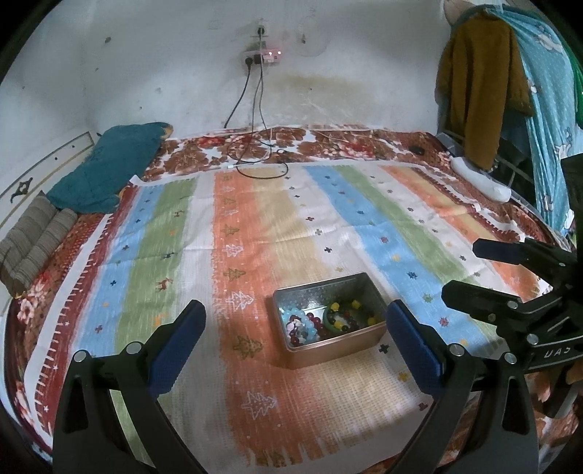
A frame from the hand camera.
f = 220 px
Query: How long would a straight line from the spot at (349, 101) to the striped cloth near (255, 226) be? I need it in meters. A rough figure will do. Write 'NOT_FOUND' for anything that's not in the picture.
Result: 0.95 m
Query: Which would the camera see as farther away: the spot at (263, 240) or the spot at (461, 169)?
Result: The spot at (461, 169)
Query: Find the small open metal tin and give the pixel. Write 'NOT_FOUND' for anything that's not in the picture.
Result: (337, 346)
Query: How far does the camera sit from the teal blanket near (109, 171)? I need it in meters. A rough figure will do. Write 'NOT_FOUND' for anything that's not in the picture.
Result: 0.57 m
